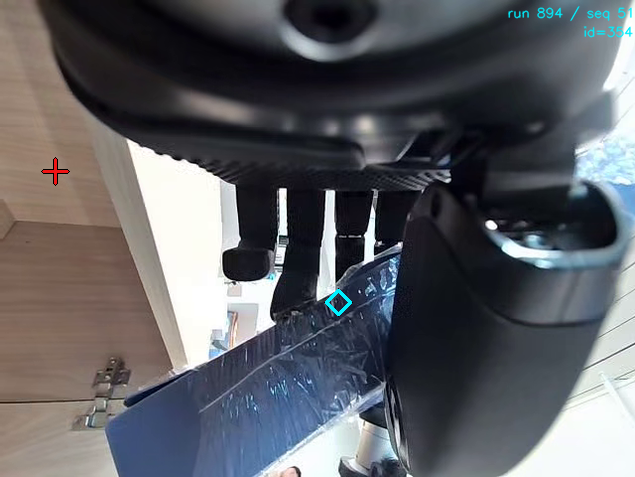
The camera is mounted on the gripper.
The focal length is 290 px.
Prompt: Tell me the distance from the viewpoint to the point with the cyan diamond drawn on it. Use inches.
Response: 4.1 inches

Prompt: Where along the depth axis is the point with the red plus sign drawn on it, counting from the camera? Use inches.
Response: 19.9 inches

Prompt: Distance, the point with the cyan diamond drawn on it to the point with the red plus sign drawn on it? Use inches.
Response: 25.3 inches

